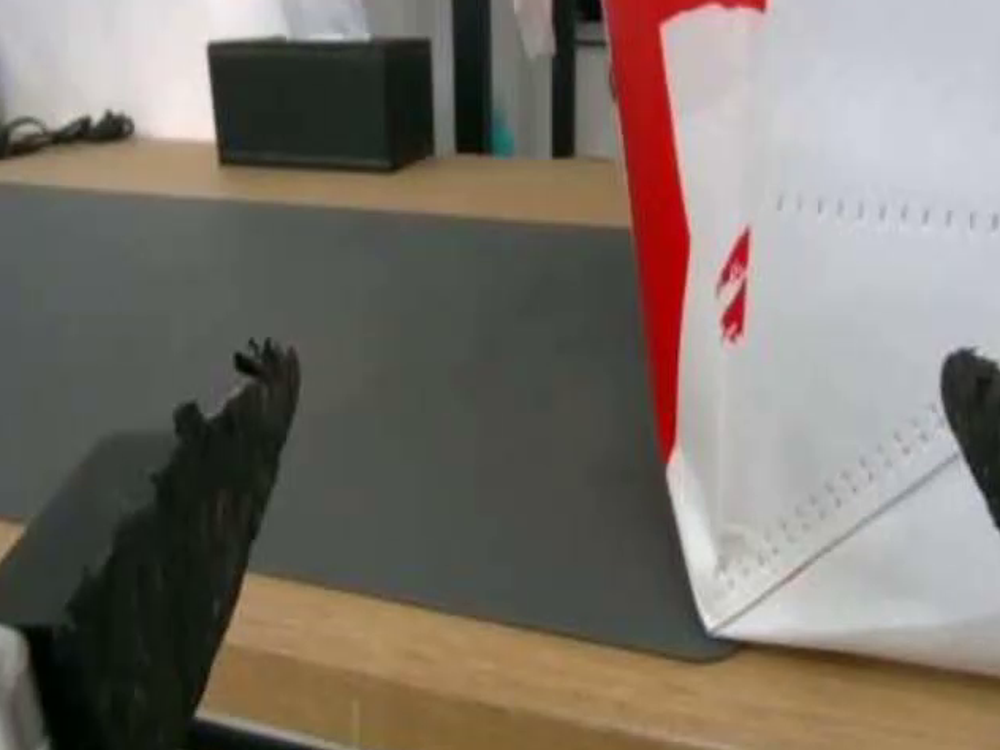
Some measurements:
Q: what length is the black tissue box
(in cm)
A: roughly 22.8 cm
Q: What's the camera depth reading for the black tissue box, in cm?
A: roughly 78.0 cm
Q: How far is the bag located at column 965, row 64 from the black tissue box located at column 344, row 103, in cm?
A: roughly 68.5 cm
